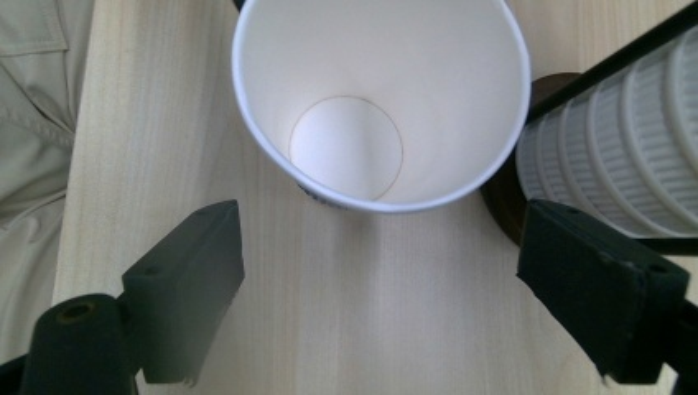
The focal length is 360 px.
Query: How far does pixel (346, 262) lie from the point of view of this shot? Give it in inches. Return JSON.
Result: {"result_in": 6.8}
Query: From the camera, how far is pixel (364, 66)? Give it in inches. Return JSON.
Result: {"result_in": 5.3}
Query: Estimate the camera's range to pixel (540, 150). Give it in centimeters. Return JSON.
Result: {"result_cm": 16.0}
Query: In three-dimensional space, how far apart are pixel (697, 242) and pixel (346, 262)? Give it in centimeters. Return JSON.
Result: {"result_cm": 12.8}
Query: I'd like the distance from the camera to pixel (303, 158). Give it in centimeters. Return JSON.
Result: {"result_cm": 16.5}
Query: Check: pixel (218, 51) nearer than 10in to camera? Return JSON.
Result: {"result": true}
